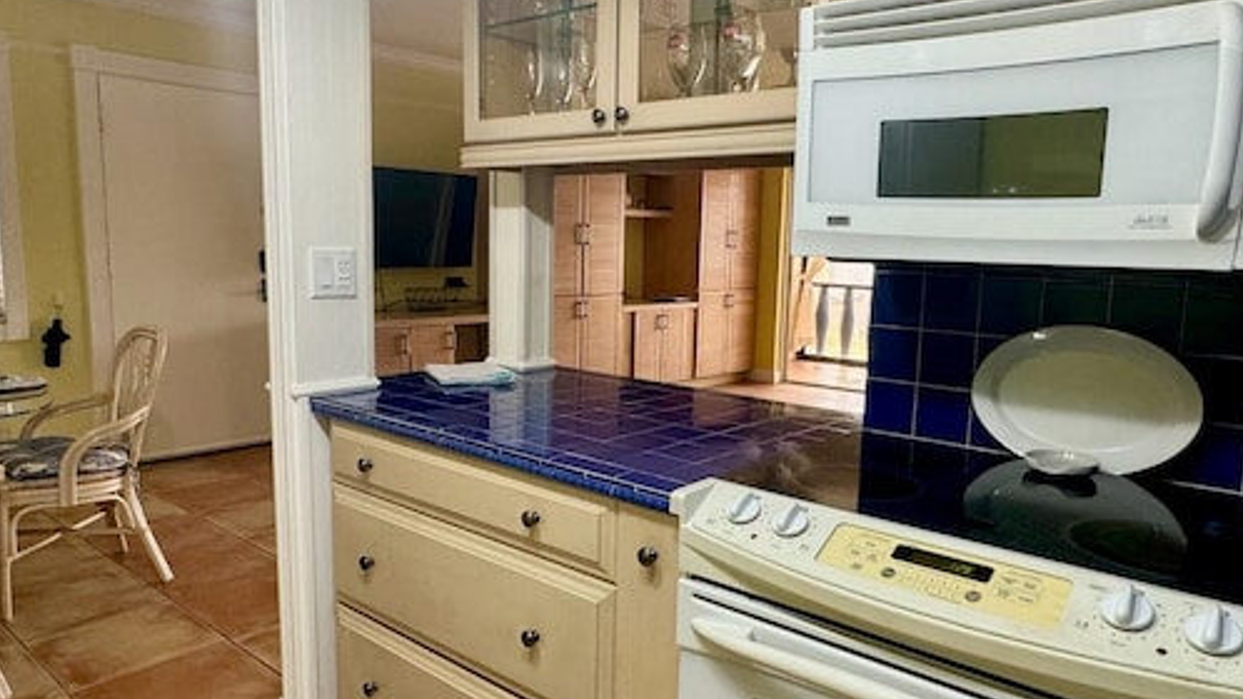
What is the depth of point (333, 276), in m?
1.923
